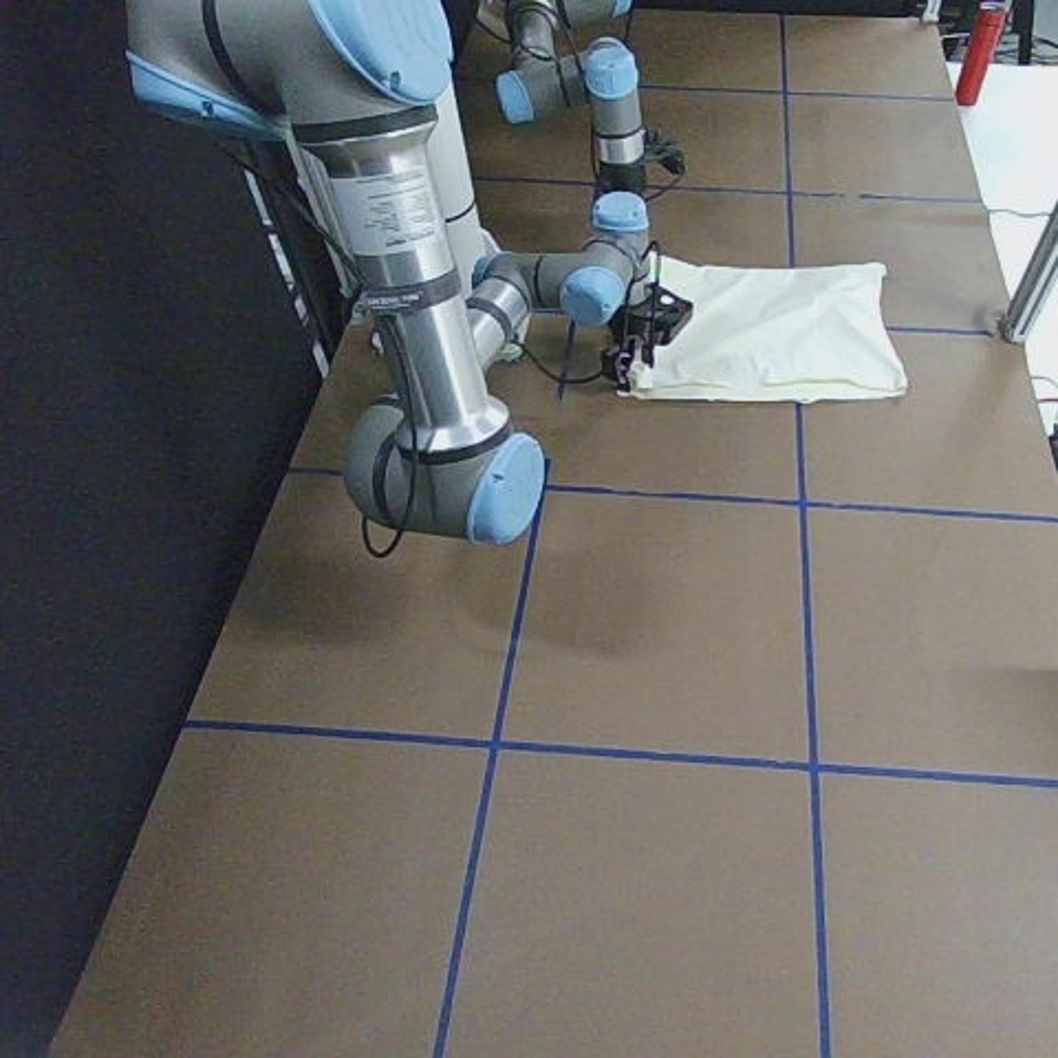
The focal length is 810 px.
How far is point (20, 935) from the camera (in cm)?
84.2
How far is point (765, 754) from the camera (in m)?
1.015
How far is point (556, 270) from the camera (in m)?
1.092
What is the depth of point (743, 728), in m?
1.034
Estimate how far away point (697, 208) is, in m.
1.666
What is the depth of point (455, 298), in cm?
73.5
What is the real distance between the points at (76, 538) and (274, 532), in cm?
32.7
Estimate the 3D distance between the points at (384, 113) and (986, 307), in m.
1.193
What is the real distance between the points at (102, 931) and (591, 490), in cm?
79.9
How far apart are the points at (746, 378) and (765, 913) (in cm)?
82.1
